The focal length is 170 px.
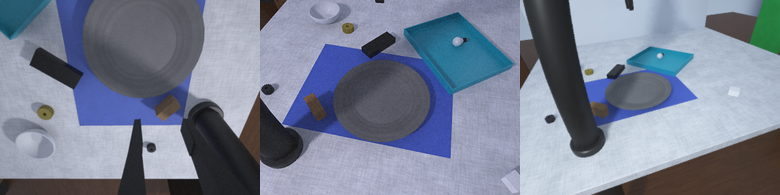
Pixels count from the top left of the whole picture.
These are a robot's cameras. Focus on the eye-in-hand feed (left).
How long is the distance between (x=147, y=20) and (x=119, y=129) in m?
0.300

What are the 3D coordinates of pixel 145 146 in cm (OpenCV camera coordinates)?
(5.0, 15.4, 53.2)

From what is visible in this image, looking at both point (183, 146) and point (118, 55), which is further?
point (183, 146)

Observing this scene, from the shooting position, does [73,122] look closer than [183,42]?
No

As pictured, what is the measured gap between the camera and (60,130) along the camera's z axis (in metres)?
0.496

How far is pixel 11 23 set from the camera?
350mm

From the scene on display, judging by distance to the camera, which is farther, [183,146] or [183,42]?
[183,146]

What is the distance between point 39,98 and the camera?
44.3 cm

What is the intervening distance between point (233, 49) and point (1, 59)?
52.7 cm

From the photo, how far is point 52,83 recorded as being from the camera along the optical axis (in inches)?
16.65

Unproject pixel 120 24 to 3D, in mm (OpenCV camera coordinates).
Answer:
(-19, -150, 352)

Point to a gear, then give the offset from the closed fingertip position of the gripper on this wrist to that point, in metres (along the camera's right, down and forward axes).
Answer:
(45,112), offset (-0.242, 0.020, 0.320)

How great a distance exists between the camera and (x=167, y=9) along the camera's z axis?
1.104ft

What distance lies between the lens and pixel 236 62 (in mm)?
399

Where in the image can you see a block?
(167,107)

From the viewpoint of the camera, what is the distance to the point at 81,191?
76.15 inches

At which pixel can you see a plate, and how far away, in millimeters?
(143,43), 372 millimeters

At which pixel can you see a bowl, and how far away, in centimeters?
(35, 144), 51.5 centimeters

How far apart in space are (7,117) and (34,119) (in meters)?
0.073

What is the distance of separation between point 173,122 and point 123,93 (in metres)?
0.175

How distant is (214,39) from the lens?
373 millimetres
